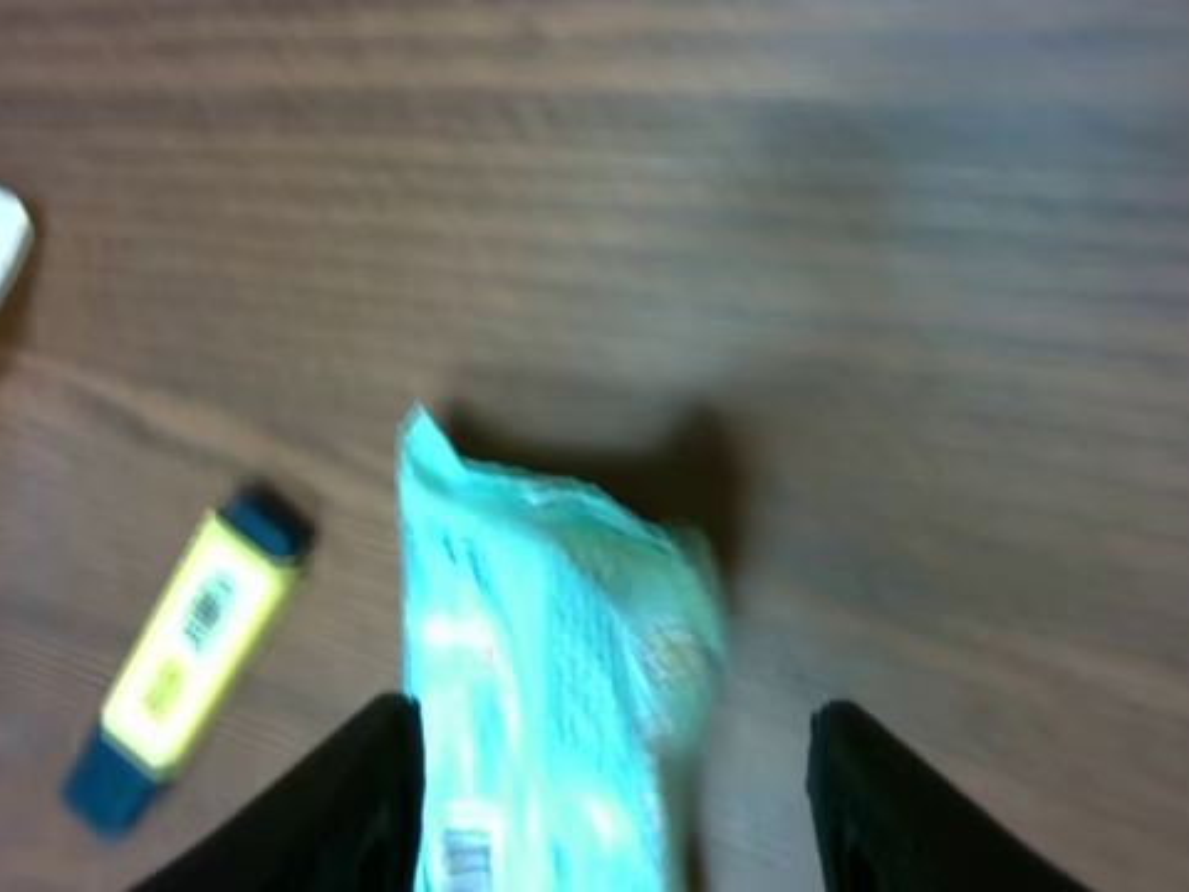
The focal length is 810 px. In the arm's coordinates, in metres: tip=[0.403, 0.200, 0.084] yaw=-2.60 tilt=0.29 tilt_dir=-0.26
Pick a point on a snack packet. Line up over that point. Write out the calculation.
Snack packet: at (563, 593)
Going straight down, the gripper lands at: (695, 548)
Offset right in the picture ≈ -0.024 m
Offset up in the picture ≈ -0.008 m
Picture right, in the arm's axes = (cos(yaw), sin(yaw)) = (cos(-2.60), sin(-2.60)) = (-0.857, -0.516)
Picture up, in the arm's axes = (-sin(yaw), cos(yaw)) = (0.516, -0.857)
Move = offset right · picture right + offset up · picture up = -0.024 · (-0.857, -0.516) + (-0.008) · (0.516, -0.857) = (0.016, 0.019) m
New position = tip + move = (0.403, 0.200) + (0.016, 0.019) = (0.419, 0.219) m
Distance to move = √(0.016² + 0.019²) = 0.025 m
Lined up already (within 0.02 m)? 0.025 ≥ 0.02, so no
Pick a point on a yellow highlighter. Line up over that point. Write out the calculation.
Yellow highlighter: at (248, 548)
Going straight down, the gripper lands at: (695, 548)
Offset right in the picture ≈ -0.112 m
Offset up in the picture ≈ -0.015 m
Picture right, in the arm's axes = (cos(yaw), sin(yaw)) = (cos(-2.60), sin(-2.60)) = (-0.857, -0.516)
Picture up, in the arm's axes = (-sin(yaw), cos(yaw)) = (0.516, -0.857)
Move = offset right · picture right + offset up · picture up = -0.112 · (-0.857, -0.516) + (-0.015) · (0.516, -0.857) = (0.088, 0.071) m
New position = tip + move = (0.403, 0.200) + (0.088, 0.071) = (0.491, 0.271) m
Distance to move = √(0.088² + 0.071²) = 0.113 m
Lined up already (within 0.02 m)? 0.113 ≥ 0.02, so no
